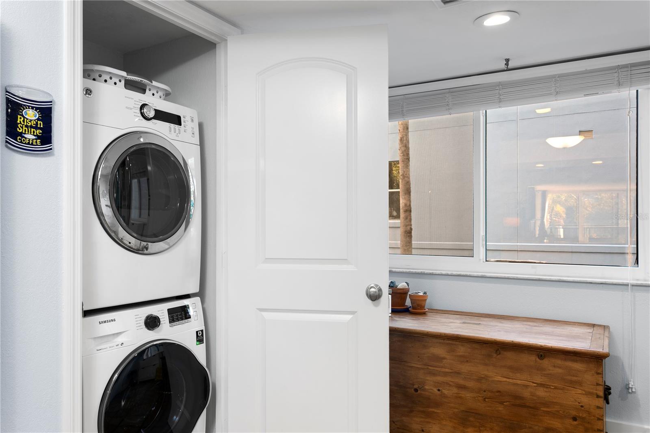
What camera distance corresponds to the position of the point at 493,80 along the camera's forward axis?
2619mm

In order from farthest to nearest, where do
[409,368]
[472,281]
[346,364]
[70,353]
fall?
[472,281]
[409,368]
[346,364]
[70,353]

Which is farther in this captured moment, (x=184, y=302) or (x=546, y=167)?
(x=546, y=167)

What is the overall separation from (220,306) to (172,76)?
4.09ft

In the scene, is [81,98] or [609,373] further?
[609,373]

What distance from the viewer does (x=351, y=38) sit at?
6.25ft

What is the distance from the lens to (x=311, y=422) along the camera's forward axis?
1.91 m

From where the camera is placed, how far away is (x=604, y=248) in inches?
97.0

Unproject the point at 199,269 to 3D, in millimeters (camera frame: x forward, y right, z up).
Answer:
(2074, -605, -254)

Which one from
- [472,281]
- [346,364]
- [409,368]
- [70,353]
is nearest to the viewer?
[70,353]

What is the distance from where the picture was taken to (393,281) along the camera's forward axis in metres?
2.95

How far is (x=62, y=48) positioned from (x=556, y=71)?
2.44 m

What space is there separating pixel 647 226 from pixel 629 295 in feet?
1.27

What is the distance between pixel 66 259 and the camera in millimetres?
1440

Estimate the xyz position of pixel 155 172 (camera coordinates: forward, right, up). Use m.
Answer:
(1.85, -0.73, 0.19)

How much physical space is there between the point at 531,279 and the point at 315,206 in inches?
58.6

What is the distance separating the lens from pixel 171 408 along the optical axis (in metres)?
1.85

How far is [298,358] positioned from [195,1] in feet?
5.28

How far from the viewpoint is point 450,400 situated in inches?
85.0

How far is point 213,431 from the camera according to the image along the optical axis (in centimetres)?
210

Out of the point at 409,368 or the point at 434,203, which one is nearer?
the point at 409,368

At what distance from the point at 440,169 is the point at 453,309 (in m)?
0.94

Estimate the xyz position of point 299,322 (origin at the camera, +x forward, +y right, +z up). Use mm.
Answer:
(1929, -116, -477)
